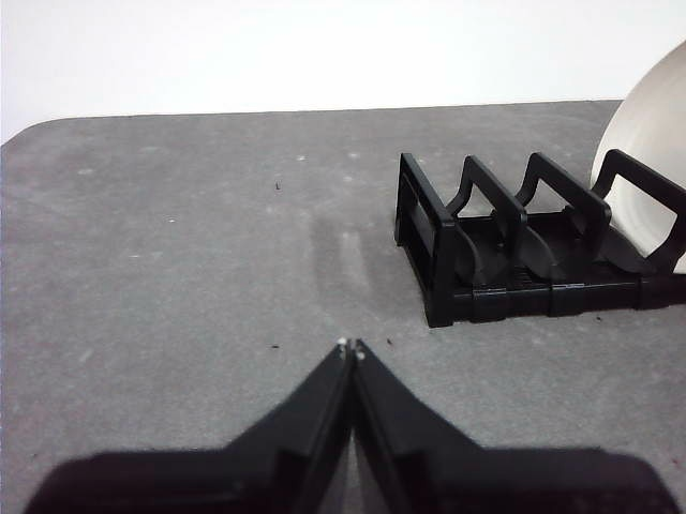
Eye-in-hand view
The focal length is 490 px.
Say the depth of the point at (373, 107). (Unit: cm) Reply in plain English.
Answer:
Depth: 75.6 cm.
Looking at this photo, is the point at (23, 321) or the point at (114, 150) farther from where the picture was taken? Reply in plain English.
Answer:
The point at (114, 150), by depth.
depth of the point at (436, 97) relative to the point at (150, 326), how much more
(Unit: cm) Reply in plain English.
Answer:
The point at (436, 97) sits 44.3 cm further back.
